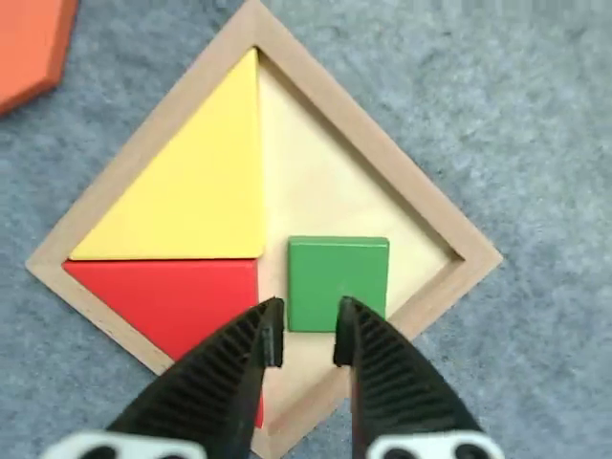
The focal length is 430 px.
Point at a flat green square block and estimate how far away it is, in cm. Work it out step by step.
Location: (338, 282)
Endpoints: (288, 283), (387, 285)
Span in pixels = sqrt((387 - 288)^2 + (285 - 283)^2) = 99 px
True span: about 3.5 cm
Depth = focal length * true span / span in pixels = 430 * 3.5 / 99 = 15.2 cm
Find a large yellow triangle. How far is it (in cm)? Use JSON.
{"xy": [191, 191], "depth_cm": 14.6}
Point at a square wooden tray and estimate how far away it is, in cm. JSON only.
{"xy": [382, 157], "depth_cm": 14.4}
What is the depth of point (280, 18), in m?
0.142
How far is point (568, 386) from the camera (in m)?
0.175
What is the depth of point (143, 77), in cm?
14.6
